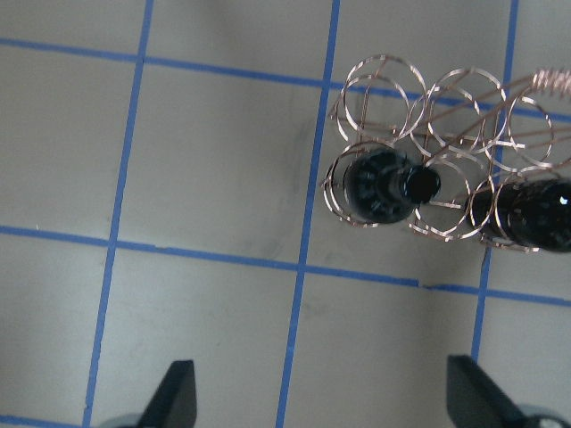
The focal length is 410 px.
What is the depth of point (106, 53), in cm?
53.4
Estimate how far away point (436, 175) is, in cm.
28.2
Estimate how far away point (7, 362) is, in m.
0.525
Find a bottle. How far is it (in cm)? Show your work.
Pixel: (387, 186)
Edge pixels: (367, 154), (411, 213)
Size in the image = √((411 − 367)² + (213 − 154)²) = 74 px
Real size ≈ 6.7 cm
Distance = focal length × real size / size in the image = 410 × 6.7 / 74 = 37.1 cm
